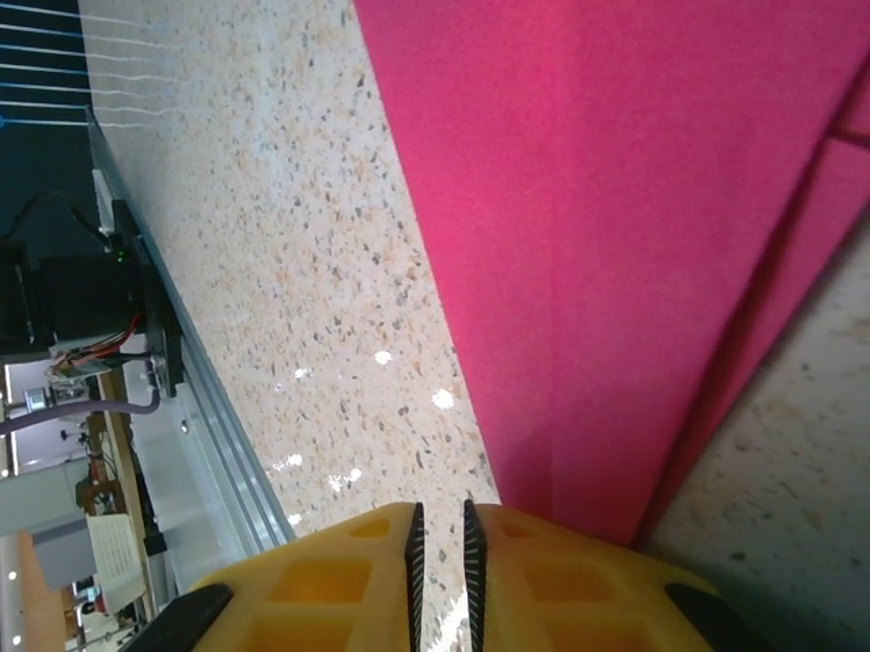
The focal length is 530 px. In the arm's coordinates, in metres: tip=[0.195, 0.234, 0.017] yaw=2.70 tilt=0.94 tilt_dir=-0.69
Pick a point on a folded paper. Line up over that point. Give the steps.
Folded paper: at (639, 203)
Where the gripper would land: (500, 502)
Offset right in the image ≈ 0.027 m
Offset up in the image ≈ 0.056 m
Image right, in the arm's axes = (cos(yaw), sin(yaw)) = (cos(2.70), sin(2.70)) = (-0.904, 0.427)
Image up, in the arm's axes = (-sin(yaw), cos(yaw)) = (-0.427, -0.904)
Move = offset right × image right + offset up × image up = 0.027 × (-0.904, 0.427) + 0.056 × (-0.427, -0.904) = (-0.048, -0.039) m
Target = tip + move = (0.195, 0.234) + (-0.048, -0.039) = (0.147, 0.195) m
Distance to move = √((-0.048)² + (-0.039)²) = 0.062 m
Already lined up (within 0.02 m)? 0.062 ≥ 0.02, so no
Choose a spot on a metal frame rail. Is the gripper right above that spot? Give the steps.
Metal frame rail: at (203, 421)
Where the gripper would land: (500, 502)
Offset right in the image ≈ -0.272 m
Offset up in the image ≈ -0.081 m (measured parallel to the ground, though from here the point appears above the landing spot)
Image right, in the arm's axes = (cos(yaw), sin(yaw)) = (cos(2.70), sin(2.70)) = (-0.904, 0.427)
Image up, in the arm's axes = (-sin(yaw), cos(yaw)) = (-0.427, -0.904)
Move = offset right × image right + offset up × image up = -0.272 × (-0.904, 0.427) + (-0.081) × (-0.427, -0.904) = (0.280, -0.043) m
Target = tip + move = (0.195, 0.234) + (0.280, -0.043) = (0.475, 0.191) m
Distance to move = √(0.280² + (-0.043)²) = 0.283 m
Lined up (within 0.02 m)? 0.283 ≥ 0.02, so no
